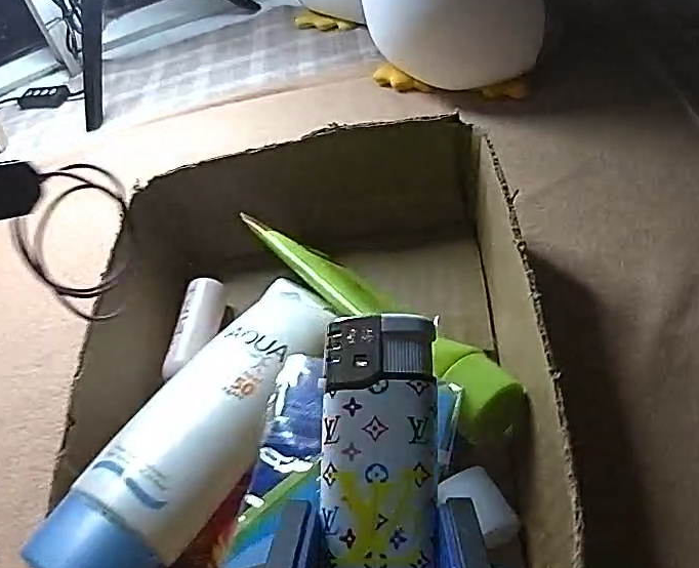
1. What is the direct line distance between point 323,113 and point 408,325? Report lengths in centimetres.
31.2 centimetres
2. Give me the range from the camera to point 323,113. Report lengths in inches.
16.1 inches
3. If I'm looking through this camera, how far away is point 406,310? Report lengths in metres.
0.283 metres
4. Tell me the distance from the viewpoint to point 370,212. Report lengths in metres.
0.308 metres
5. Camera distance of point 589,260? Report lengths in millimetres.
284 millimetres
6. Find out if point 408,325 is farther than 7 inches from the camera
No
